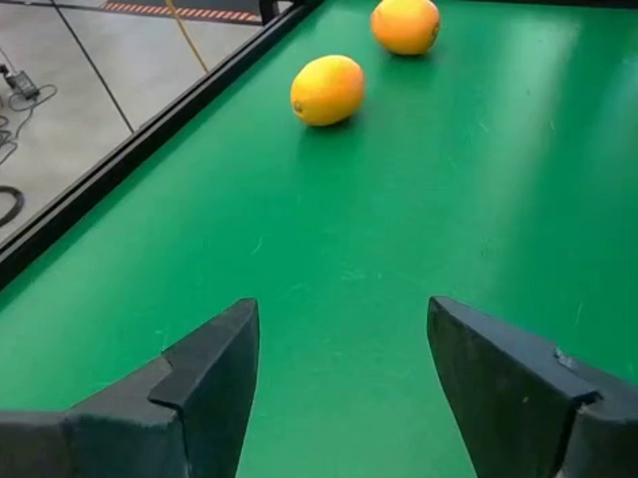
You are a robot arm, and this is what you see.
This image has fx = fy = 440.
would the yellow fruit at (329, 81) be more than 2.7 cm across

Yes.

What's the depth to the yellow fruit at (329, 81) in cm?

38.0 cm.

